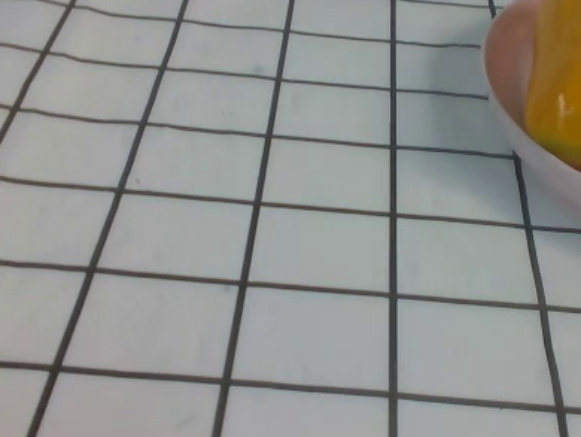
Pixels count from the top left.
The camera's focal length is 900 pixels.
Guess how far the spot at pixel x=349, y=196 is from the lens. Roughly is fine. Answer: Looks like 33 cm.
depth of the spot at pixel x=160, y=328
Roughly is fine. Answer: 28 cm, roughly.
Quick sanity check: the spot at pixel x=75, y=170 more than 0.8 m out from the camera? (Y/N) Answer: N
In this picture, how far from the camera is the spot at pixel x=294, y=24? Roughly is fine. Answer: 42 cm from the camera.
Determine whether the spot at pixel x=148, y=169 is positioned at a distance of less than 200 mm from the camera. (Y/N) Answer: N
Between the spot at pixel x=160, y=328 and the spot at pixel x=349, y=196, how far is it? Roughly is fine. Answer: They're about 9 cm apart.
